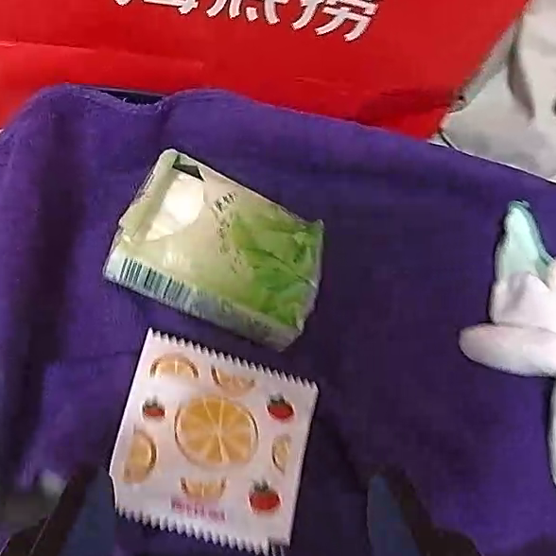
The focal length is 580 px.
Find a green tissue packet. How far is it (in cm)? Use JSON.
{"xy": [200, 244], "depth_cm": 20.3}
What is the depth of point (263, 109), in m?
0.233
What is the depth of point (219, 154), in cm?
23.9
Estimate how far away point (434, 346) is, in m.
0.247
